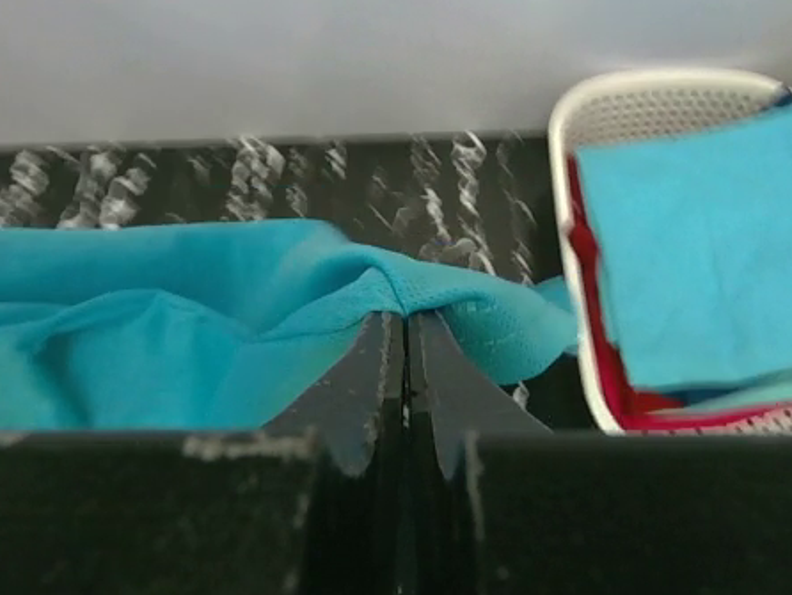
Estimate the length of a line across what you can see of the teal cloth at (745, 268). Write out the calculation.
True span: about 20.4 cm
Edge pixels: (720, 129), (765, 377)
Span in pixels = sqrt((765 - 720)^2 + (377 - 129)^2) = 252 px
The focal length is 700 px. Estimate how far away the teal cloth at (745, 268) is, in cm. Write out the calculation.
Depth = focal length * true span / span in pixels = 700 * 20.4 / 252 = 56.7 cm
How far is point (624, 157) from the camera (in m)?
0.580
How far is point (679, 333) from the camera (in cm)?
51.1
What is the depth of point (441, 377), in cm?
9.8
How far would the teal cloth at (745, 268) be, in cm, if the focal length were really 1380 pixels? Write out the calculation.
Depth = focal length * true span / span in pixels = 1380 * 20.4 / 252 = 111.7 cm
